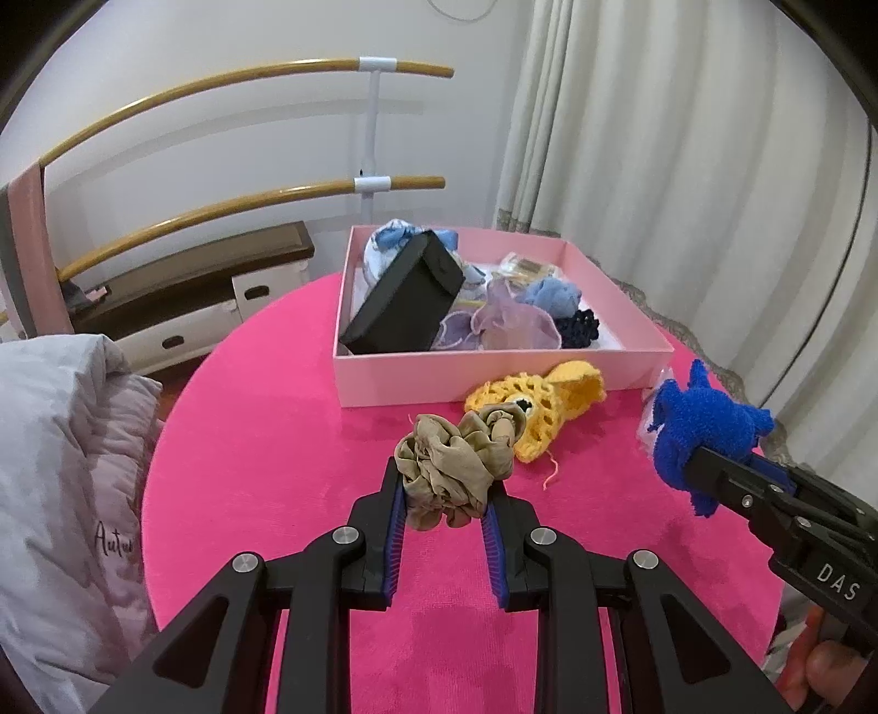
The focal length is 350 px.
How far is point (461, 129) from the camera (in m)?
1.37
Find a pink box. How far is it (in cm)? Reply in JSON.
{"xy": [410, 378], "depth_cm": 26.3}
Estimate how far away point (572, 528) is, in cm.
22.0
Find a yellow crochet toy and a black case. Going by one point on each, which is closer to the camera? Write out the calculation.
Yellow crochet toy: pixel (550, 400), depth ≈ 24.4 cm
Black case: pixel (400, 316), depth ≈ 27.5 cm
Comparison: 24.4 < 27.5
Closer: yellow crochet toy
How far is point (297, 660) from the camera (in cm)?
4.2
